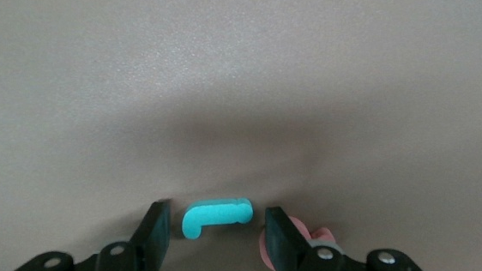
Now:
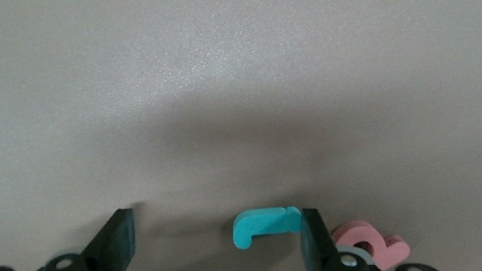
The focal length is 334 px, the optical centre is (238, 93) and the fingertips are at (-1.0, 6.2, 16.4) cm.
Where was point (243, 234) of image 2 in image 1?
[192, 224]
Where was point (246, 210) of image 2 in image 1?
[197, 201]
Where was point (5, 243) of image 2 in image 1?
out of view
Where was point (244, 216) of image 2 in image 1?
[194, 206]
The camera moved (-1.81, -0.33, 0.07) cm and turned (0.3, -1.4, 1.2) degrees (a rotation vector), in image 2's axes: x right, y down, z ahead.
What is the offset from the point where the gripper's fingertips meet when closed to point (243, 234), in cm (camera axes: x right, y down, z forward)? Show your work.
Match in image 1: (192, 224)
Lens distortion: small
With the camera's turn undone = (192, 224) rotated by (-0.3, 1.4, -1.2) degrees = (203, 226)
Parallax in x = 203 - 243 = -40 px
Pixels from centre = 203 - 238 = -35 px
Depth = (focal length × move right - pixels from centre × move ahead) / parallax = (334 × (-1.81) - (-35) × 0.07) / (-40) = (-604.54 - (-2.45)) / (-40) = -602.09 / (-40) = 15.1 cm
Right of the camera = (x - centre x) × depth / focal length = (243 - 238) × 15.1 / 334 = 0.2 cm
Down from the camera = (y - centre y) × depth / focal length = (234 - 93) × 15.1 / 334 = 6.4 cm
From the fingertips = (right, down, depth) - fingertips = (0.2, 6.4, 15.1) - (-1.0, 6.2, 16.4) = (1.2, 0.2, -1.3) cm
Between the fingers? yes
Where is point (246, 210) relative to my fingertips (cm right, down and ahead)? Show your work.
Match in image 1: (197, 201)
Lens distortion: small
With the camera's turn undone = (197, 201) rotated by (-0.3, 1.4, -1.2) degrees = (207, 203)
Parallax in x = 207 - 246 = -39 px
Pixels from centre = 207 - 238 = -31 px
Depth = (focal length × move right - pixels from centre × move ahead) / parallax = (334 × (-1.81) - (-31) × 0.07) / (-39) = (-604.54 - (-2.17)) / (-39) = -602.37 / (-39) = 15.4 cm
Right of the camera = (x - centre x) × depth / focal length = (246 - 238) × 15.4 / 334 = 0.4 cm
Down from the camera = (y - centre y) × depth / focal length = (210 - 93) × 15.4 / 334 = 5.4 cm
From the fingertips = (right, down, depth) - fingertips = (0.4, 5.4, 15.4) - (-1.0, 6.2, 16.4) = (1.4, -0.8, -1.0) cm
Between the fingers? yes
